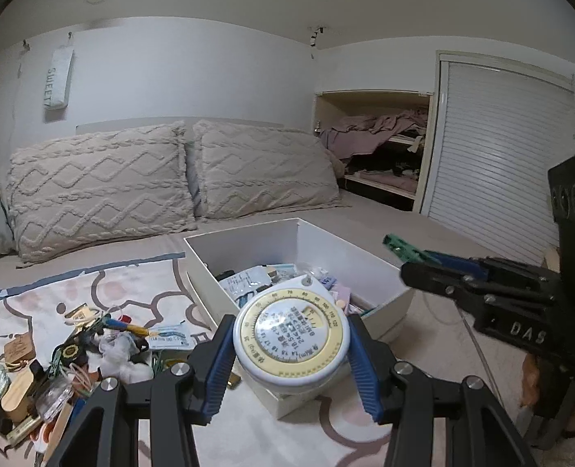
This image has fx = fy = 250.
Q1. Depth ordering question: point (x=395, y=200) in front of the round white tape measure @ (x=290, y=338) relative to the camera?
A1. No

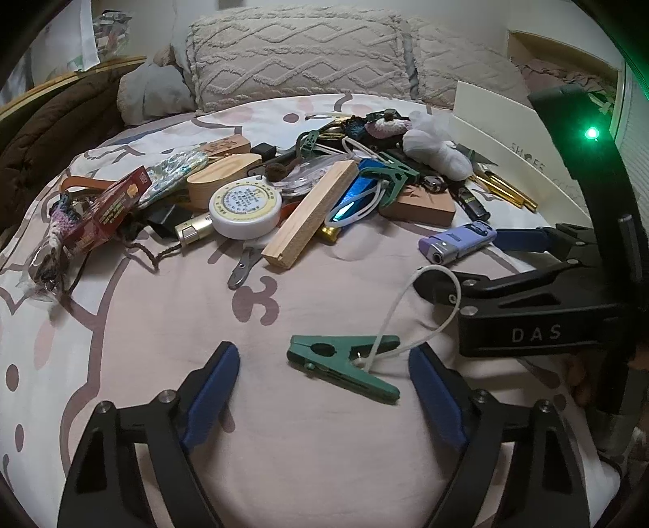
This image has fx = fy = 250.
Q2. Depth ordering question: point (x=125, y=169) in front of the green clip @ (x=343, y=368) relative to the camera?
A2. No

